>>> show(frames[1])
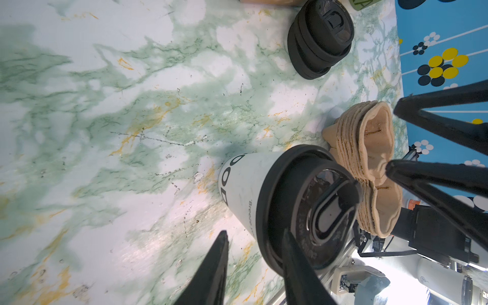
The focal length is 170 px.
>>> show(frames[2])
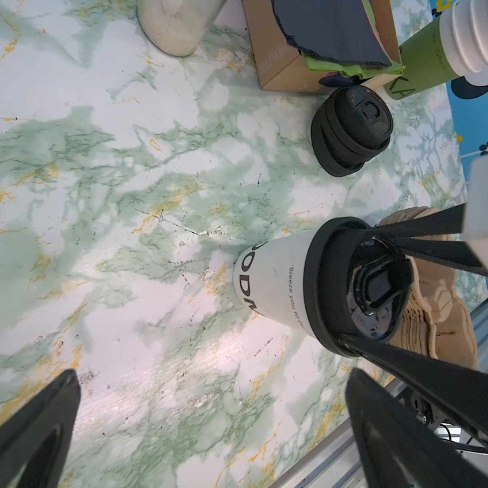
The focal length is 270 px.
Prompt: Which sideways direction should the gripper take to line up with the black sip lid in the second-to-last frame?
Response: right

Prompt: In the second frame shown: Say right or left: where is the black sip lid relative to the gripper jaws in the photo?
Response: right

